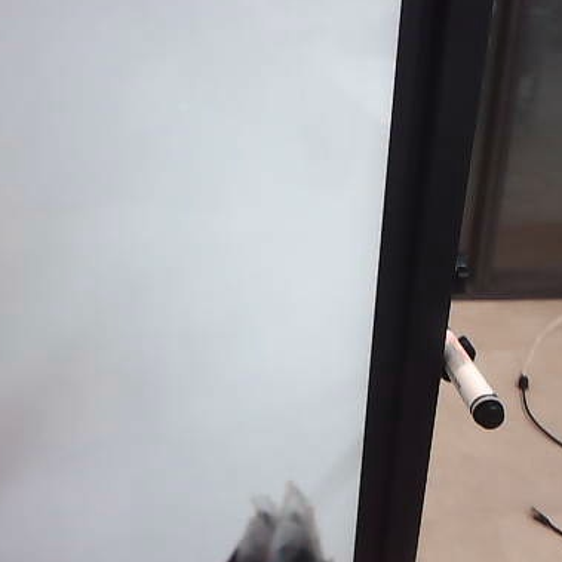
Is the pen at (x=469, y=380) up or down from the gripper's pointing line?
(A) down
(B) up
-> A
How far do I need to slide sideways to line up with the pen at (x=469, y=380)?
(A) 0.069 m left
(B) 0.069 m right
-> B
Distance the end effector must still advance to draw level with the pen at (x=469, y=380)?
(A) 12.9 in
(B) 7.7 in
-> B
